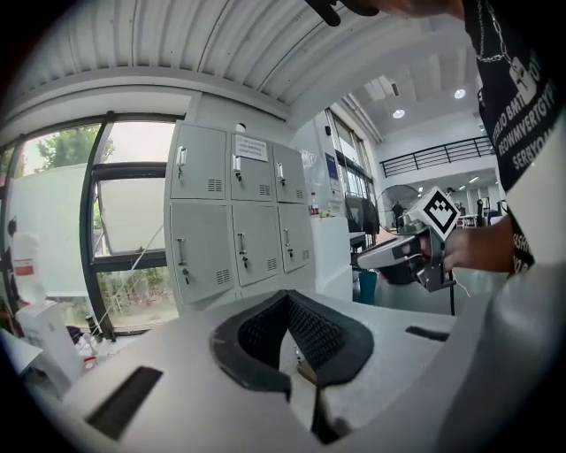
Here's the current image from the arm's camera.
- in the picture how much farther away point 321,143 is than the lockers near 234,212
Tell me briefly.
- About 1.373 metres.
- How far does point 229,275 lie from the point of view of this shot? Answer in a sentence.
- The depth is 0.619 metres.
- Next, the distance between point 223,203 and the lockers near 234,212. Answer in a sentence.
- It comes to 0.077 metres.
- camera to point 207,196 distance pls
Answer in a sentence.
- It's about 0.593 metres away.
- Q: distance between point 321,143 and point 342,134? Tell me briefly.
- Roughly 2.557 metres in a straight line.
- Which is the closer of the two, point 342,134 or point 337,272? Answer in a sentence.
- That would be point 337,272.
